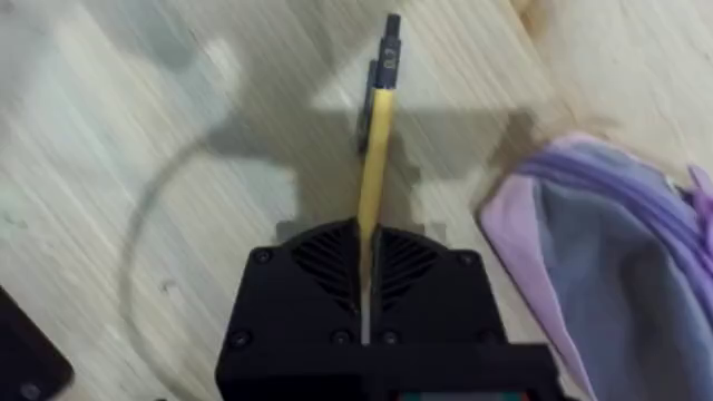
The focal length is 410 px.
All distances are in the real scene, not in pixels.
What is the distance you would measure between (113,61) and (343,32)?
10.9cm

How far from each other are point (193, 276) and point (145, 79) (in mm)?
99

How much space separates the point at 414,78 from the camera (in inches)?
7.92

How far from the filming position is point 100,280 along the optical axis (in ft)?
0.673

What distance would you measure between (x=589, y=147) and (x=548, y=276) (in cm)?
6.1

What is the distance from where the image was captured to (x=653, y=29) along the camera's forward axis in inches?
8.10

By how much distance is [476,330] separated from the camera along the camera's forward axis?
11.4 cm

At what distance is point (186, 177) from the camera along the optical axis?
20.0 centimetres

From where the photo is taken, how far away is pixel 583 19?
0.203 m

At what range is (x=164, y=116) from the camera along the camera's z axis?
0.195 meters

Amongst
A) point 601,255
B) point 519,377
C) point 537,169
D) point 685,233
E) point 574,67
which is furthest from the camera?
point 574,67

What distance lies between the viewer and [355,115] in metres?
0.202

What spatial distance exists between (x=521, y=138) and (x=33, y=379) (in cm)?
27.3

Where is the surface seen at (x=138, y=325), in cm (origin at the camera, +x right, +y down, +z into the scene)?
(-11.5, 6.8, 21.0)

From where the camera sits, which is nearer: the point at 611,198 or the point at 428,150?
the point at 611,198

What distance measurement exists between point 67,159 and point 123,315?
8.2 centimetres

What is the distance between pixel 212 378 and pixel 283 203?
103 mm

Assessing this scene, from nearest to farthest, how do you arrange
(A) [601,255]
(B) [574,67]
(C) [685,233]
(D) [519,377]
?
1. (D) [519,377]
2. (C) [685,233]
3. (A) [601,255]
4. (B) [574,67]

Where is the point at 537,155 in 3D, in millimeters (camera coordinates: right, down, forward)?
(81, -18, 189)

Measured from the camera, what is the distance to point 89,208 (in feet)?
0.654

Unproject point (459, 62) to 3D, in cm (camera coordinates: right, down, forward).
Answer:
(4.8, -6.5, 20.1)

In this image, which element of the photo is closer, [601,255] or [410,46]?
[601,255]

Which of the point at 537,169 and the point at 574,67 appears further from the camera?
the point at 574,67
